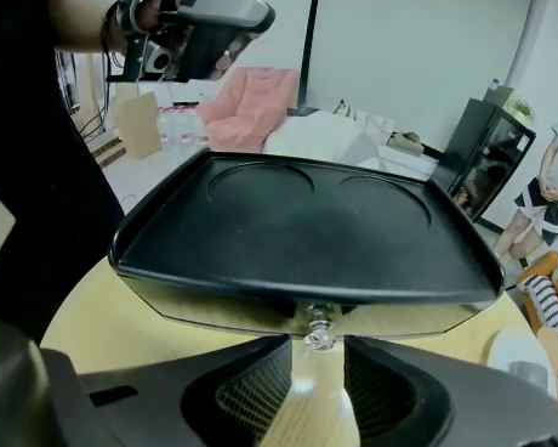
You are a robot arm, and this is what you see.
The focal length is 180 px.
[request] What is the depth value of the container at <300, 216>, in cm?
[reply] Close to 11.1 centimetres.
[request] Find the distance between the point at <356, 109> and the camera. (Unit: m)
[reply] 1.389 metres from the camera.
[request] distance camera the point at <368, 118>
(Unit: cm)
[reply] 135.9 centimetres or so.
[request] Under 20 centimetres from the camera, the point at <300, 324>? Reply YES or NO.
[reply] YES.
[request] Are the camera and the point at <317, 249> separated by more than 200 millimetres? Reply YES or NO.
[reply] NO.
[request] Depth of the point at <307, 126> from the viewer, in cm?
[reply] Its depth is about 137.1 centimetres.
